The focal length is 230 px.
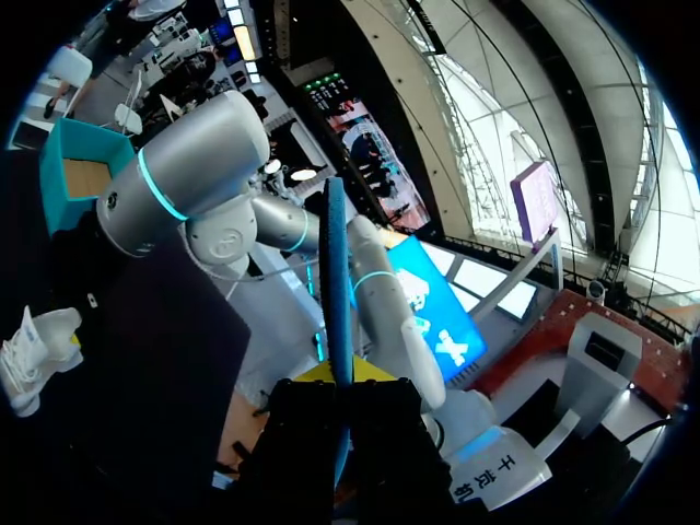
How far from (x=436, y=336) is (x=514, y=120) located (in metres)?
5.82

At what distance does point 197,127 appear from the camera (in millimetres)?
140

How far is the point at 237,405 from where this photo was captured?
1.44 metres

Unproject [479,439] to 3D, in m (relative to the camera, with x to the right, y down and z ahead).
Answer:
(0.266, 0.347, 0.314)

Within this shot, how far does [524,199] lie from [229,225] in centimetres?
213.5

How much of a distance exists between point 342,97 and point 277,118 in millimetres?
2177

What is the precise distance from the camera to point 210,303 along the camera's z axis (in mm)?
797

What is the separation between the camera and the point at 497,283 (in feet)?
8.82

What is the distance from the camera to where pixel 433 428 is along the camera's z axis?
367mm

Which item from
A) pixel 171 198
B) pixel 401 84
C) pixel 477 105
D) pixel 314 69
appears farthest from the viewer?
pixel 314 69

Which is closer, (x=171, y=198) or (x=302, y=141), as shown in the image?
(x=171, y=198)

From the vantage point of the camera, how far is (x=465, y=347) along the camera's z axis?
56.95 inches

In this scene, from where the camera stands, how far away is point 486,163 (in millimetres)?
4757

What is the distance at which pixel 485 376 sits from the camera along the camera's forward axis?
6.226 feet

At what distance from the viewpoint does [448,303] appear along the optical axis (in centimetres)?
152.8

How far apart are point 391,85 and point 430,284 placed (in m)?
6.09

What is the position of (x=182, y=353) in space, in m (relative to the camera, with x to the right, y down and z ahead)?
(-0.471, 0.244, 0.499)

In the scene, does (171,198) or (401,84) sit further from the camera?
(401,84)

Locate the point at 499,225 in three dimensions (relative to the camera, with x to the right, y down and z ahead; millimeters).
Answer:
(3734, -1034, 4784)

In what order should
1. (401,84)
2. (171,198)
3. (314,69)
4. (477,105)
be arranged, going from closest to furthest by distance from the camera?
(171,198)
(477,105)
(401,84)
(314,69)

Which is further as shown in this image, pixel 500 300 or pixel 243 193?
pixel 500 300

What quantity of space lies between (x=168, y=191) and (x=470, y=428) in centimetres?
62.1
